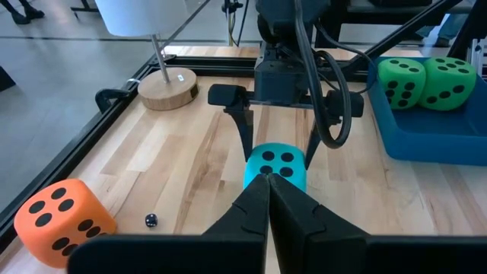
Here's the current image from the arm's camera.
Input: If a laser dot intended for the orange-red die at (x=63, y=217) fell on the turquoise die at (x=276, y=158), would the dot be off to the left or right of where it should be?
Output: right
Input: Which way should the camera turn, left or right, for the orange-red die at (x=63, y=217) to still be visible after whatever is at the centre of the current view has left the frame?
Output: left
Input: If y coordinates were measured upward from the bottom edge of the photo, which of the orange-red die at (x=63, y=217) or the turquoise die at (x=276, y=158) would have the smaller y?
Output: the orange-red die
